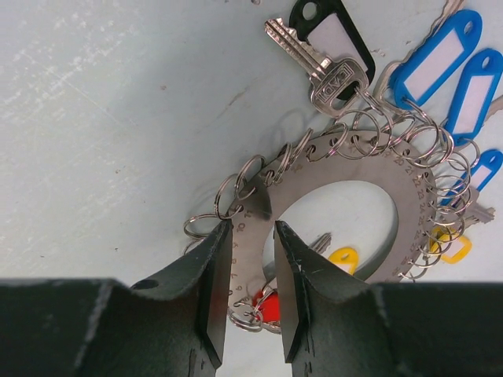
Would you be wrong to say the yellow tag at <344, 258> is in neither the centre nor the left of the picture? No.
Suppose a sheet of paper hides the photo's right half. Would most of the silver key at <331, 78> be hidden? Yes.
If the image is read out row by row starting from the top, is the silver key at <331, 78> reached before the yellow tag at <344, 258>? Yes.
Would you agree or disagree that, from the camera's view, the yellow tag at <344, 258> is not on the gripper's right? Disagree.
Swinging the camera to the left, is the silver key at <331, 78> lost from view earlier or later than the middle of the current shot? Earlier.
